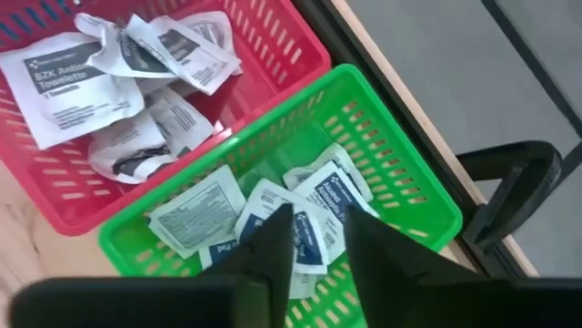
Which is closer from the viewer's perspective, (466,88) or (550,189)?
(550,189)

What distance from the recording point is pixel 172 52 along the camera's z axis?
179 millimetres

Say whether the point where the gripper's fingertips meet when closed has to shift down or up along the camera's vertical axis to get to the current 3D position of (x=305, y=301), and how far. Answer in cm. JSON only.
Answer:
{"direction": "down", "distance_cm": 6.3}

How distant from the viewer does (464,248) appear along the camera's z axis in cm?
21.8

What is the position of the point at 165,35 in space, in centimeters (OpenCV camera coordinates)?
(-8.0, -8.1, 18.2)

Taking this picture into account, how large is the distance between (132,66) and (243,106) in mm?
70

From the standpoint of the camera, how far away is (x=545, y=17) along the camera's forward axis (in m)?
1.481

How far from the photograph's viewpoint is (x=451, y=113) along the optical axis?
1274 millimetres

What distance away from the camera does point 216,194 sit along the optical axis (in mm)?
160

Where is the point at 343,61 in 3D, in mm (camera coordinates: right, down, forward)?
(36, -74, 210)

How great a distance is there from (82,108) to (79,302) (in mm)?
146

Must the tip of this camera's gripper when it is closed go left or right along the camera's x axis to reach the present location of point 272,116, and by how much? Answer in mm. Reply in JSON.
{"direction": "left", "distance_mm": 21}

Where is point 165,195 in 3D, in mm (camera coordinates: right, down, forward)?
(-59, 14, 136)

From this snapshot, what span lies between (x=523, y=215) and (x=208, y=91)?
0.217m

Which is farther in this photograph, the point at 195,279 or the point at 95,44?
the point at 95,44

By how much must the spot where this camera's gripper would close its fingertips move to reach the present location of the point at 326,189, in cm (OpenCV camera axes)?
(1.1, -0.3, 8.8)

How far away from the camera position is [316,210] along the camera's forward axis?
0.189 meters

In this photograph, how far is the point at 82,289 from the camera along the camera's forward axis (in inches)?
1.36

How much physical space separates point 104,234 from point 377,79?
0.189 meters

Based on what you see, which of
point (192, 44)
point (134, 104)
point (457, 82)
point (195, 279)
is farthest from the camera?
point (457, 82)

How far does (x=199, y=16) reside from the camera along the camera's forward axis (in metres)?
0.195

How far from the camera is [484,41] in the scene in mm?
1374

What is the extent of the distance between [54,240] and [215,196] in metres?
0.101

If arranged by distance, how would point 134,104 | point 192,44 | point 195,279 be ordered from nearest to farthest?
point 195,279 → point 134,104 → point 192,44

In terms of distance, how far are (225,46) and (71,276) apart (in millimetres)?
169

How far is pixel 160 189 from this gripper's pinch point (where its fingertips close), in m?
0.075

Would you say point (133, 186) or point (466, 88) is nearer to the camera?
point (133, 186)
